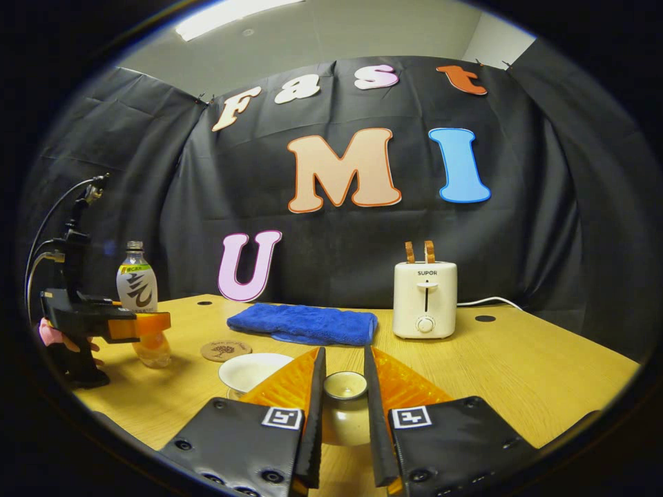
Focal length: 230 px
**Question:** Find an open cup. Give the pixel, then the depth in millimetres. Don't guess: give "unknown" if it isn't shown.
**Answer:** <250, 373>, 200 millimetres

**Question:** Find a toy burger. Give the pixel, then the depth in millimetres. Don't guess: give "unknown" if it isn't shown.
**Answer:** unknown

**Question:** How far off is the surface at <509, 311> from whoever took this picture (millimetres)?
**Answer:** Roughly 474 millimetres.

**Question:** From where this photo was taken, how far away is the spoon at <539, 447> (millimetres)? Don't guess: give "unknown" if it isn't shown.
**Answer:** unknown

